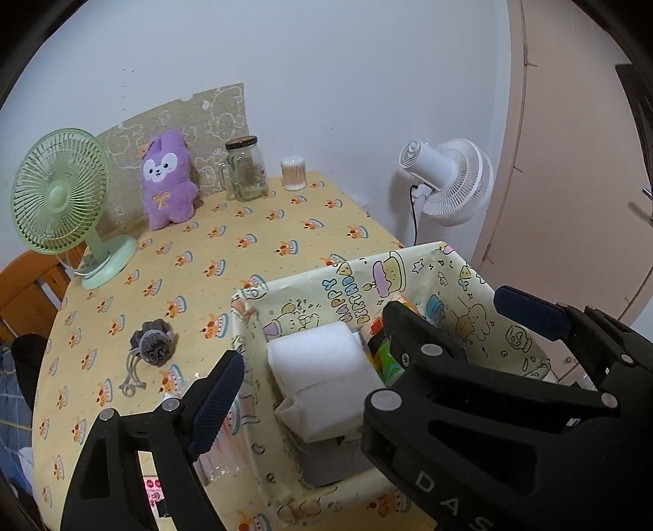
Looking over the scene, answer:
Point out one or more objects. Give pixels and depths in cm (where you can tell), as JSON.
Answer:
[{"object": "glass jar", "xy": [245, 170]}, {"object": "purple plush toy", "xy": [167, 180], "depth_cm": 42.1}, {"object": "white foam block", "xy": [323, 364], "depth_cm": 17.6}, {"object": "green desk fan", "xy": [61, 196]}, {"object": "grey fabric pouch", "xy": [153, 341], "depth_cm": 22.0}]

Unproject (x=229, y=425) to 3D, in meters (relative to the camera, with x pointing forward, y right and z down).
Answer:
(0.193, -0.092, 0.129)

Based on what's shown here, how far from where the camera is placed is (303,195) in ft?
1.72

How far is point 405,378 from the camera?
66 mm

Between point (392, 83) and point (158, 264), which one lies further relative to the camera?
point (392, 83)

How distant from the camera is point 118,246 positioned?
40.3cm

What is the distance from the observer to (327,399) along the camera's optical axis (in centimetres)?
15.2

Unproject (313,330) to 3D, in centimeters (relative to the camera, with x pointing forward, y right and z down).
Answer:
(20.4, -1.3, 3.7)

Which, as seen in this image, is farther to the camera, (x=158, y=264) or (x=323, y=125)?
(x=323, y=125)

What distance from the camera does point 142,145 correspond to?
16.05 inches

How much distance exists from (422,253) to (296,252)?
207mm

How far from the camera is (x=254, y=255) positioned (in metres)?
0.37

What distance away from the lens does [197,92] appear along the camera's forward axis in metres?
0.39

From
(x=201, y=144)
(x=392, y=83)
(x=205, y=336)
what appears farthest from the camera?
(x=392, y=83)

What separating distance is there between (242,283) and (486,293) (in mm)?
289

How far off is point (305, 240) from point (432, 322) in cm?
23.4

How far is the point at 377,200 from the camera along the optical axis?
81.4cm

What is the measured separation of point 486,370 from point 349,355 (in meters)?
0.13
